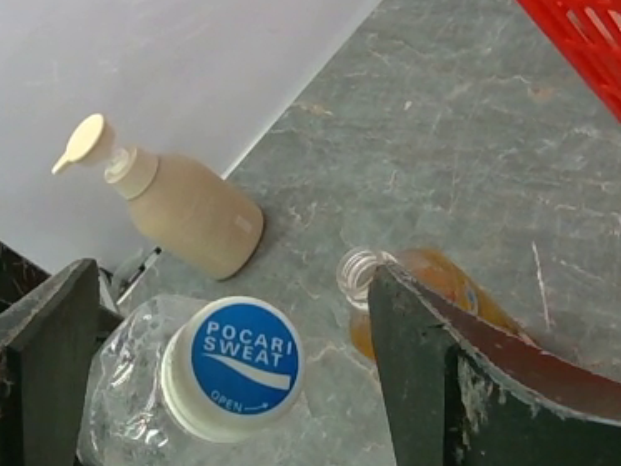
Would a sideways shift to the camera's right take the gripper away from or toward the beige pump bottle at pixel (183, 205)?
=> Away from.
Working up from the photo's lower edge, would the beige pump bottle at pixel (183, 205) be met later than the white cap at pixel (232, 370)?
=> Yes.
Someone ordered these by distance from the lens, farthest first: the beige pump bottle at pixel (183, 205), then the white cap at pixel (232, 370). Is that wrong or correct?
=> Correct.
